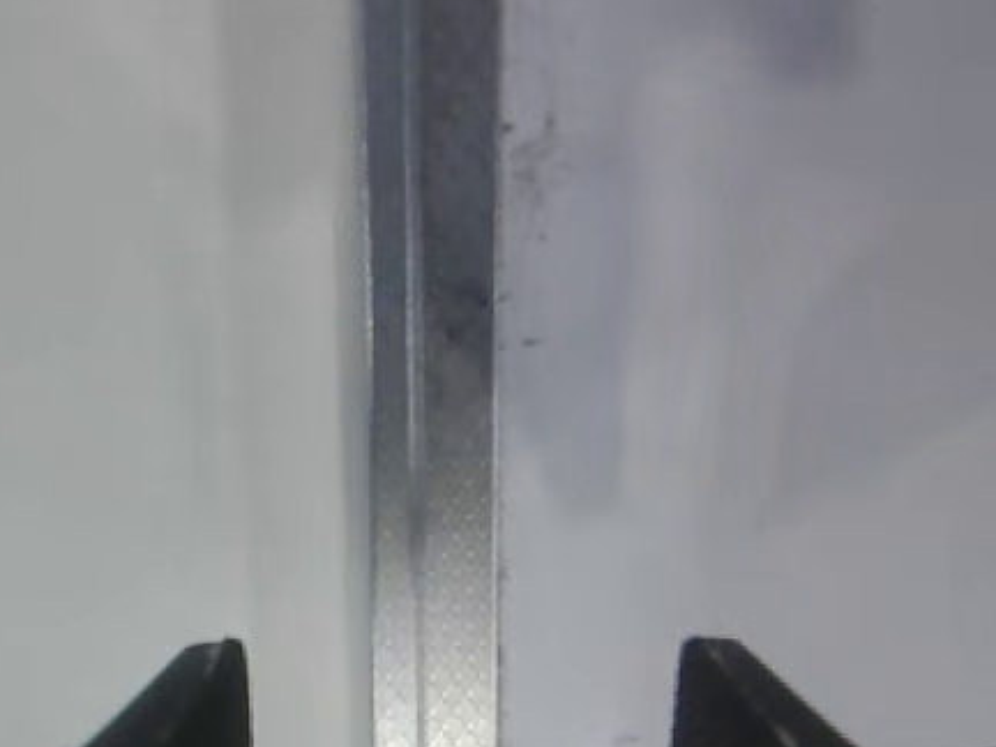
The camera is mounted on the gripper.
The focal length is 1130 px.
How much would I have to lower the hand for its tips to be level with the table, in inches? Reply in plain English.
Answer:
The drop is 1.5 inches.
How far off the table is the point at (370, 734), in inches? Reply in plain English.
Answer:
It's 0.0 inches up.
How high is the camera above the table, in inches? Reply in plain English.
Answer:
The camera is at 5.8 inches.
